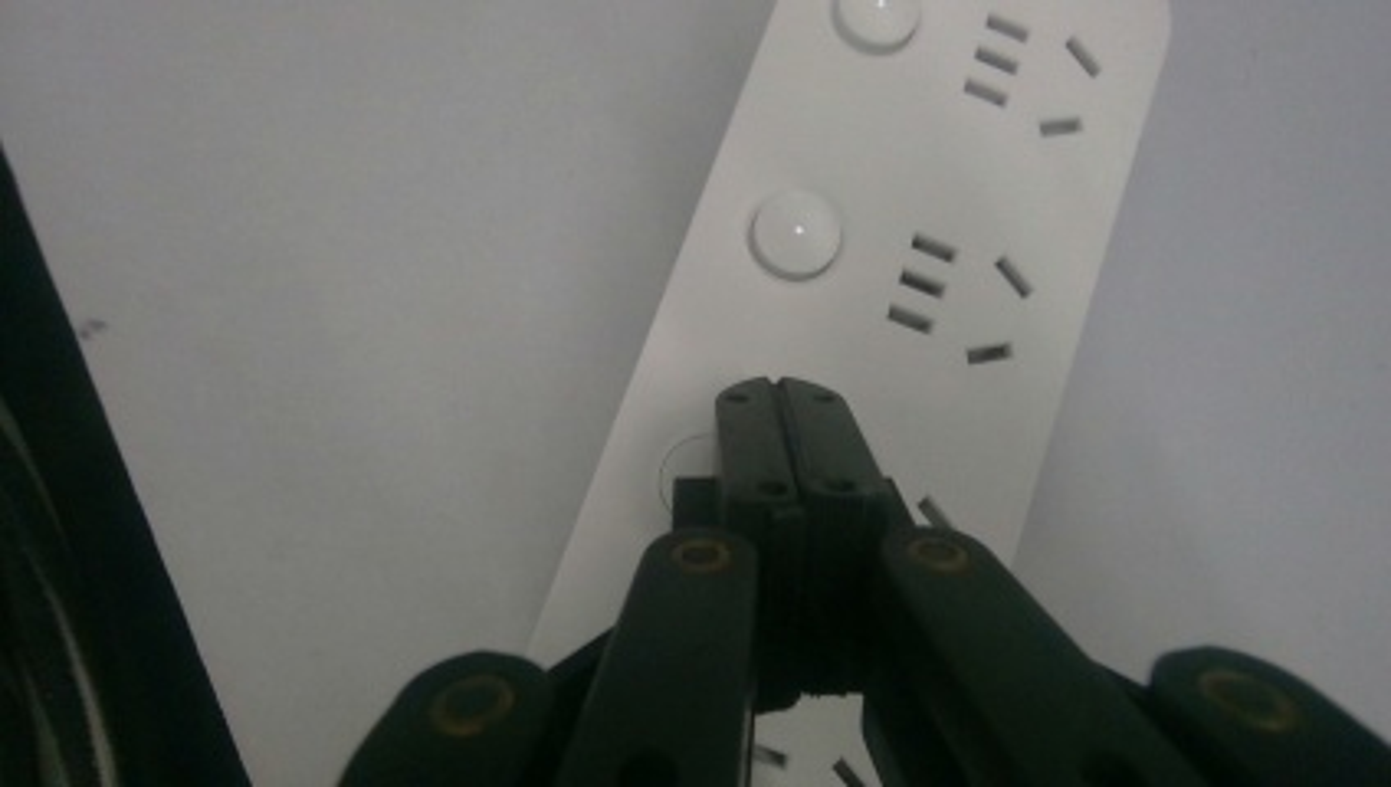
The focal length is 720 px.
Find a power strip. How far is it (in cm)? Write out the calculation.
Pixel: (890, 257)
Opposite edges: (677, 264), (1058, 407)
Size in pixels = sqrt((1058 - 677)^2 + (407 - 264)^2) = 407 px
Actual size ≈ 6.6 cm
Distance from the camera = focal length * actual size / size in pixels = 720 * 6.6 / 407 = 11.7 cm
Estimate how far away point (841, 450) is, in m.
0.079
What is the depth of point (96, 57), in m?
0.139
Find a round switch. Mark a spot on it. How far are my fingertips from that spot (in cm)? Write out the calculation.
Where the fingertips would meet: at (750, 434), depth ≈ 11.2 cm
Round switch: at (795, 234), depth ≈ 11.4 cm
Ahead = object depth - fingertip depth = 11.4 - 11.2 = 0.2 cm
Right of the fingertips ≈ 0.7 cm
Down from the fingertips ≈ -3.2 cm
Distance = sqrt(ahead^2 + right^2 + down^2) = sqrt(0.2^2 + 0.7^2 + (-3.2)^2) = 3.3 cm
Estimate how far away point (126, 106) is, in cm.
13.8
